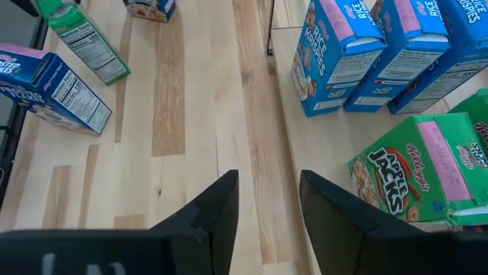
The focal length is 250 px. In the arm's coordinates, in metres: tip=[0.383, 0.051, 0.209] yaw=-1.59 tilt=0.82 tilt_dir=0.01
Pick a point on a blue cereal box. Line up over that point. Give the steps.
Blue cereal box: pixel (341, 43)
Going straight down, the gripper lands at: (259, 231)
Error right in the image ~ 0.064 m
Error up in the image ~ 0.124 m
Image right, in the arm's axes = (cos(yaw), sin(yaw)) = (cos(-1.59), sin(-1.59)) = (-0.019, -1.000)
Image up, in the arm's axes = (-sin(yaw), cos(yaw)) = (1.000, -0.019)
Move = error right * image right + error up * image up = 0.064 * (-0.019, -1.000) + 0.124 * (1.000, -0.019) = (0.123, -0.066) m
Target = tip + move = (0.383, 0.051) + (0.123, -0.066) = (0.506, -0.015) m
Distance to move = sqrt(0.123**2 + (-0.066)**2) = 0.140 m
Lined up before moving (within 0.02 m)? 0.140 >= 0.02, so no
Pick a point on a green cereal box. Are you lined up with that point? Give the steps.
Green cereal box: pixel (419, 172)
Going straight down, the gripper lands at: (259, 231)
Error right in the image ~ 0.110 m
Error up in the image ~ 0.024 m
Image right, in the arm's axes = (cos(yaw), sin(yaw)) = (cos(-1.59), sin(-1.59)) = (-0.019, -1.000)
Image up, in the arm's axes = (-sin(yaw), cos(yaw)) = (1.000, -0.019)
Move = error right * image right + error up * image up = 0.110 * (-0.019, -1.000) + 0.024 * (1.000, -0.019) = (0.022, -0.110) m
Target = tip + move = (0.383, 0.051) + (0.022, -0.110) = (0.405, -0.059) m
Distance to move = sqrt(0.022**2 + (-0.110)**2) = 0.112 m
Lined up (within 0.02 m)? 0.112 >= 0.02, so no
